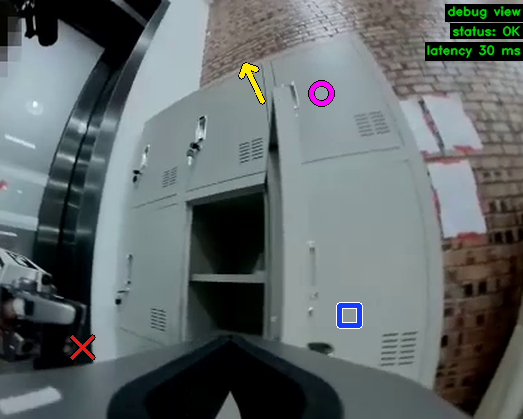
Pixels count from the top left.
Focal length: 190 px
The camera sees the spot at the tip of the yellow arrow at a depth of 128.7 cm.
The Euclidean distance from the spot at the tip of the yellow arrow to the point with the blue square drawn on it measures 161.0 cm.
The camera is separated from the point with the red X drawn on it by 36.8 cm.
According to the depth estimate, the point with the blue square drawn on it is 30.7 cm from the camera.
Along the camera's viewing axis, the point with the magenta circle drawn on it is 47.6 cm out.
